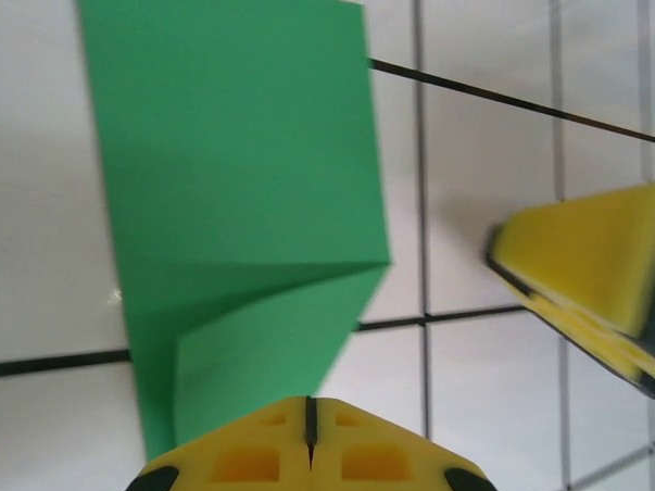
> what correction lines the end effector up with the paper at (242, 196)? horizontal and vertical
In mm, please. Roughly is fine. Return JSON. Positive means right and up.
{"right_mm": -22, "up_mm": 31}
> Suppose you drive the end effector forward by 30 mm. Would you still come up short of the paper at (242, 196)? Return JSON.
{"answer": true}
